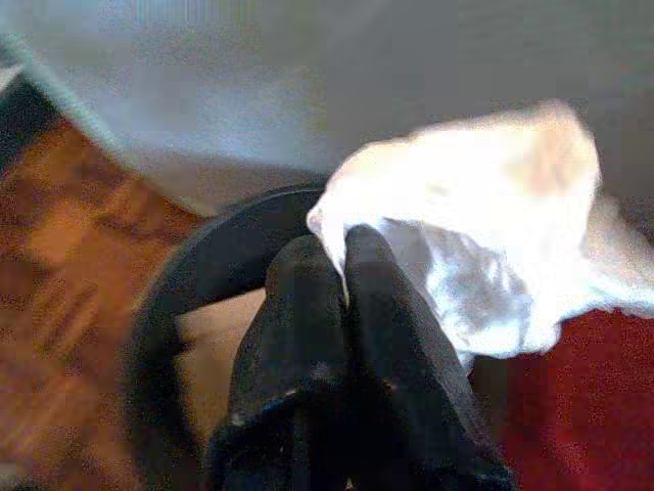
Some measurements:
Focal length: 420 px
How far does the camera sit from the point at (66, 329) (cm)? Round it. Somewhere near 72 cm.
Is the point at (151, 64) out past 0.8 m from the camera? no
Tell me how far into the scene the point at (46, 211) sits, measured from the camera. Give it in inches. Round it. That's 32 in.
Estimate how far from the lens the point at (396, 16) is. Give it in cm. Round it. The point at (396, 16) sits about 20 cm away.
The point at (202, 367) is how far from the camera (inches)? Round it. About 16 in from the camera.
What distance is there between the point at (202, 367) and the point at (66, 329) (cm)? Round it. I get 46 cm.
